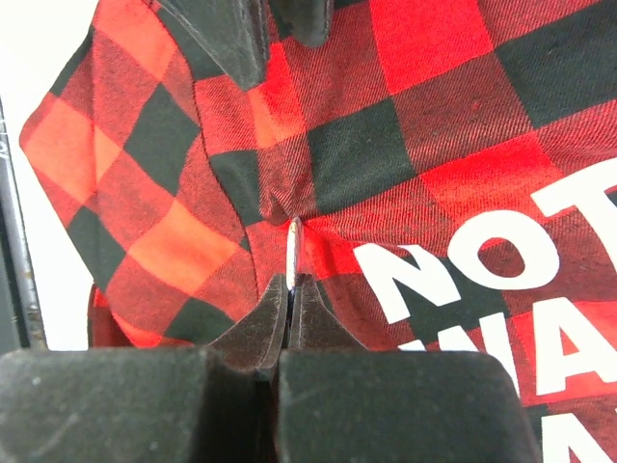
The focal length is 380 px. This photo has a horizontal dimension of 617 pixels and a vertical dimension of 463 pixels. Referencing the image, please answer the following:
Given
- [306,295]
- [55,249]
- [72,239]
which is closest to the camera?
[306,295]

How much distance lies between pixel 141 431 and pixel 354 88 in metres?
0.14

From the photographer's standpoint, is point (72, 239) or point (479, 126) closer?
point (479, 126)

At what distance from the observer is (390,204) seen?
0.457 ft

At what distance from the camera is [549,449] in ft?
0.47

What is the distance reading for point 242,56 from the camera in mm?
103

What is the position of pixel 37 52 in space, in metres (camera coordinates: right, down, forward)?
(-0.178, -0.117, 0.243)

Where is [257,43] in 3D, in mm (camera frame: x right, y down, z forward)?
(-14, -50, 99)

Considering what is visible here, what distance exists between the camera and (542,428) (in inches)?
5.64

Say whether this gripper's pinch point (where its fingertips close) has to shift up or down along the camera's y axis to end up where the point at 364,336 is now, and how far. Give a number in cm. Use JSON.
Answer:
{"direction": "down", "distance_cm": 2.5}

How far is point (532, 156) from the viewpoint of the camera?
0.407 ft

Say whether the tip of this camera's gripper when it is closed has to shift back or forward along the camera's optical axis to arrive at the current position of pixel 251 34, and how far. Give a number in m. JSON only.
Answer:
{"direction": "back", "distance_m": 0.053}

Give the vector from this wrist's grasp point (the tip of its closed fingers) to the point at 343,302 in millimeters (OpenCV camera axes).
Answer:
(20, 10, 16)

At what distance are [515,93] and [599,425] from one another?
12.3 centimetres

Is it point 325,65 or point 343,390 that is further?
point 325,65

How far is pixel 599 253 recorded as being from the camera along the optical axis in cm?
12.5

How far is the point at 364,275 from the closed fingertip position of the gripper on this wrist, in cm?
2.9

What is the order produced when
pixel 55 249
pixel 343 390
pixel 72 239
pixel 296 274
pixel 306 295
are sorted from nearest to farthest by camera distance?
pixel 343 390 < pixel 306 295 < pixel 296 274 < pixel 72 239 < pixel 55 249

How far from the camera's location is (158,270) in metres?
0.18

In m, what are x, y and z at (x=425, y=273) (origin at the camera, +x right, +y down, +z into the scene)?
(0.045, 0.016, 0.148)

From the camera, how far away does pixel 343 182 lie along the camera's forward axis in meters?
0.14

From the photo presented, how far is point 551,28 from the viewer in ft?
0.42

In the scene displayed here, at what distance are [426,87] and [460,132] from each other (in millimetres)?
22

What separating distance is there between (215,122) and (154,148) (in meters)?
0.04

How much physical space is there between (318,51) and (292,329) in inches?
3.99

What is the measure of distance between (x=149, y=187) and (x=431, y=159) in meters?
0.13
